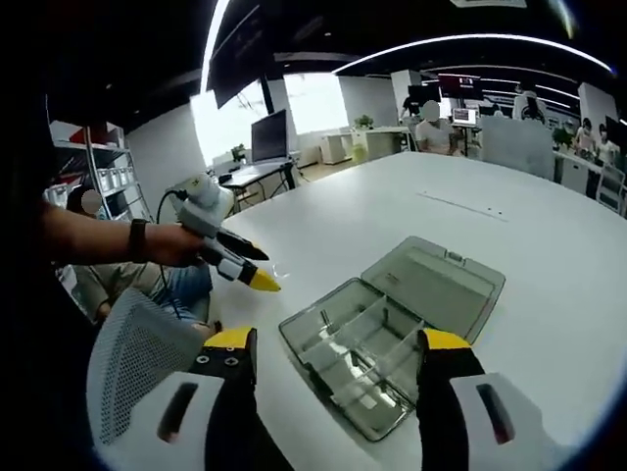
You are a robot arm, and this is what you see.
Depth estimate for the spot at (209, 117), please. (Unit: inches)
126.8 inches

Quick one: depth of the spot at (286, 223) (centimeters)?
56.3 centimeters

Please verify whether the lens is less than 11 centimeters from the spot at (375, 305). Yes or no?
no

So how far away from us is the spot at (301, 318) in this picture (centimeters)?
22.4 centimeters

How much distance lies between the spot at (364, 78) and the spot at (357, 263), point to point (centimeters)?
661.2 centimeters

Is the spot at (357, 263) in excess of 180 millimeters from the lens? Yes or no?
yes

